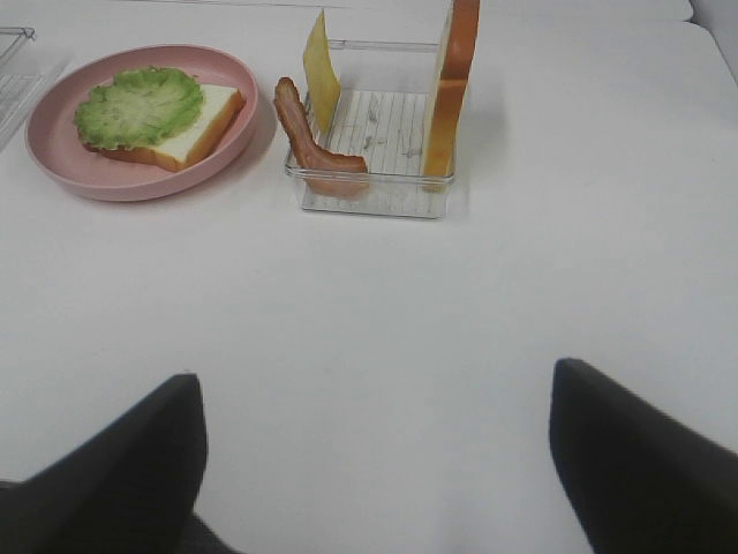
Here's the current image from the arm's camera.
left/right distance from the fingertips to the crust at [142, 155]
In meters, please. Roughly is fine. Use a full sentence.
With respect to the gripper tips, the lateral displacement of the crust at [142, 155] is 0.19 metres left.
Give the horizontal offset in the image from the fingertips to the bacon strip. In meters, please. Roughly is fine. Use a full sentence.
To be in line with the bacon strip, the fingertips should slide 0.04 metres left.
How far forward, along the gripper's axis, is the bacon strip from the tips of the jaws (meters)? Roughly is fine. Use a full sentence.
The approach-axis offset between the TCP and the bacon strip is 0.36 metres.
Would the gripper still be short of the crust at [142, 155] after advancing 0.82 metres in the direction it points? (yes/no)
No
